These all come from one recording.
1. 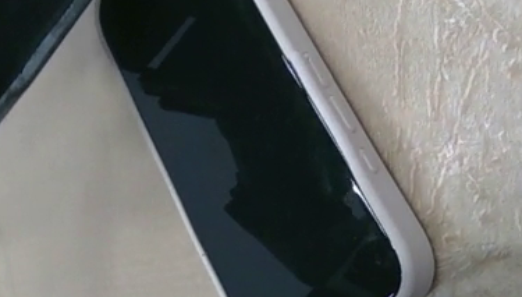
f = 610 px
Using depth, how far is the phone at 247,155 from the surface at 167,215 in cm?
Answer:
Around 7.1 cm.
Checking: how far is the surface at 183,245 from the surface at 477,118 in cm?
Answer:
Around 13.3 cm.
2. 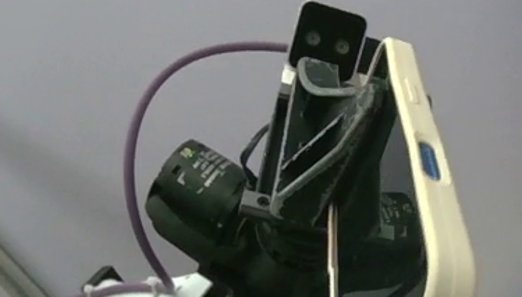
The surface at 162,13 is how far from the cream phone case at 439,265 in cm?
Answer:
Around 66.0 cm.
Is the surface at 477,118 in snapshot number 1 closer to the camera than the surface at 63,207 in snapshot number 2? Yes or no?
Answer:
Yes.
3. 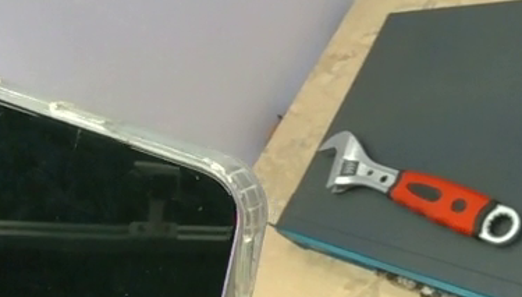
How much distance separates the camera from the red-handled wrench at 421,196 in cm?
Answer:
Around 50.5 cm.
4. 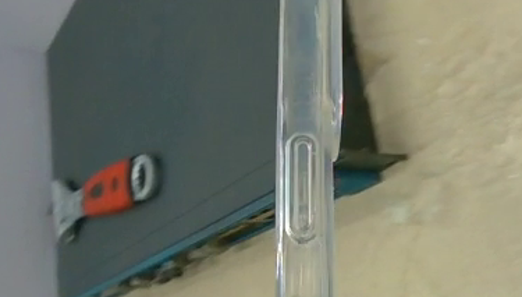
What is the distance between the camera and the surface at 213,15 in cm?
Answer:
Around 37.5 cm.
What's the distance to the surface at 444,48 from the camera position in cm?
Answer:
Around 27.5 cm.
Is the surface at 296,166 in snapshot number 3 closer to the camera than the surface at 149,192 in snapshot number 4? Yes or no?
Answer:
No.
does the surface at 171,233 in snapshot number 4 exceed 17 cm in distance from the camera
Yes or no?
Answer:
Yes.
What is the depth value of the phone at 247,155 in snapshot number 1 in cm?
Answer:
Around 17.9 cm.
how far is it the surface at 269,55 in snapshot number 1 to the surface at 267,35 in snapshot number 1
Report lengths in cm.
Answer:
Around 0.5 cm.
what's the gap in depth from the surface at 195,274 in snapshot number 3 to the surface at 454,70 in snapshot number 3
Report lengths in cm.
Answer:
Around 42.2 cm.
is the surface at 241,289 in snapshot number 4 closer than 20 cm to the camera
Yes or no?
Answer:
No.
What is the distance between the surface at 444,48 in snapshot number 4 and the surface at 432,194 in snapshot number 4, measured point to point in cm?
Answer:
Around 6.8 cm.
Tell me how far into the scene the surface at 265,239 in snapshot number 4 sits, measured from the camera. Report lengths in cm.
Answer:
Around 38.9 cm.
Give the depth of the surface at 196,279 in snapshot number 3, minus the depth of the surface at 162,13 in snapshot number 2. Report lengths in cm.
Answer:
-58.7 cm.
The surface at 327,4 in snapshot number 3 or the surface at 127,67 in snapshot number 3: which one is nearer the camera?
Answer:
The surface at 127,67 in snapshot number 3.
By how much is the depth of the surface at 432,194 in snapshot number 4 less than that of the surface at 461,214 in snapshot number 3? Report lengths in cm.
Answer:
19.0 cm.
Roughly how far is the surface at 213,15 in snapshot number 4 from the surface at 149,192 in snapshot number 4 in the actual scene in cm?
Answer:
Around 13.1 cm.
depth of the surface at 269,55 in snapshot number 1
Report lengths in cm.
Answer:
Around 16.6 cm.
